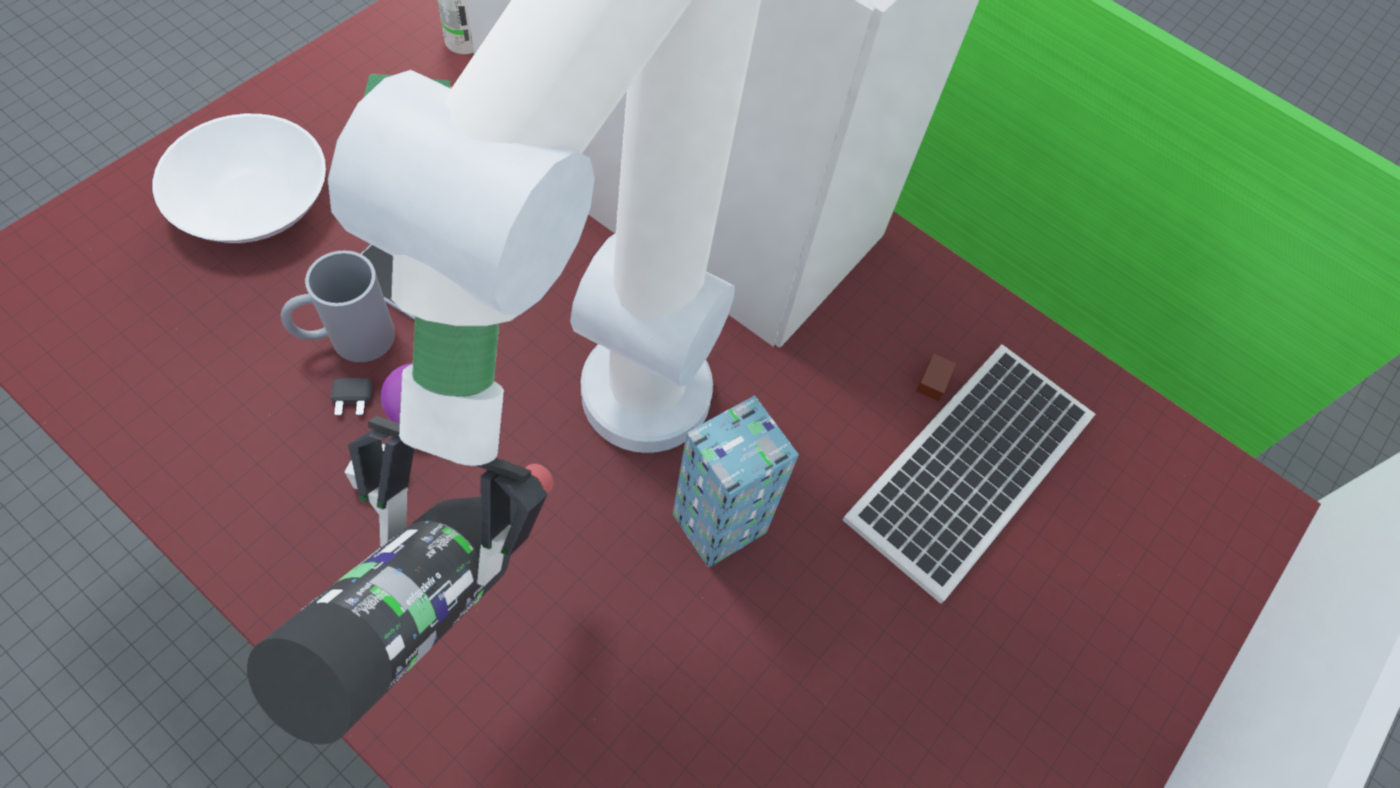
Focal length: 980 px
The box located at x=732, y=480 and the bowl located at x=239, y=178: how much farther off is the second one in cm? Answer in JSON.
Answer: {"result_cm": 34.0}
The block located at x=936, y=377: less than 50 cm from camera? Answer in JSON.
Answer: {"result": false}
I'm trying to figure out if the keyboard located at x=968, y=472 or the spot at pixel x=0, y=653 is closer to the camera. Which? Answer in JSON.
Answer: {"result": "keyboard located at x=968, y=472"}
